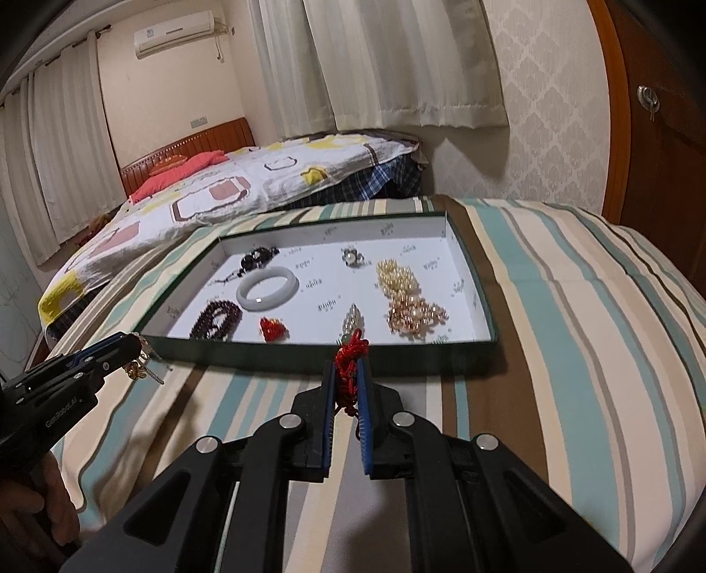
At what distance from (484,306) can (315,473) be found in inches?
6.41

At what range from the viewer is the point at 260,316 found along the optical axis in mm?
259

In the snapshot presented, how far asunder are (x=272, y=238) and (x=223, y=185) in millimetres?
578

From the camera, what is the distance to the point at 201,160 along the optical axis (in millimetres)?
1776

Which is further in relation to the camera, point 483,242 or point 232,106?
point 232,106

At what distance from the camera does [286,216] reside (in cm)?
46.8

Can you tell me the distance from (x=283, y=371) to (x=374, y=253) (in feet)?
0.587

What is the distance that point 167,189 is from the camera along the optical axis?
1.448 meters

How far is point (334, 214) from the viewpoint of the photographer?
0.409 meters

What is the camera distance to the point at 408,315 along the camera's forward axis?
0.208m

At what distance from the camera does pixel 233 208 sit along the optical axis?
0.688 metres

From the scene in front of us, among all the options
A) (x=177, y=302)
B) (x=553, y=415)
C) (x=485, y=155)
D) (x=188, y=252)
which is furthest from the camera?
(x=485, y=155)

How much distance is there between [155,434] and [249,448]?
0.176 meters

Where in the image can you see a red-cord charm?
[349, 366]

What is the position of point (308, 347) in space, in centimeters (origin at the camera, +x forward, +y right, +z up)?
(17.1, -2.4, -2.9)

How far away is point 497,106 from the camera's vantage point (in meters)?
0.550

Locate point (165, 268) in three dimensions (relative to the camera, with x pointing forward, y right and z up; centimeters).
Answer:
(41.5, -32.8, 6.1)

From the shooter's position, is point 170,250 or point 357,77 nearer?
point 170,250
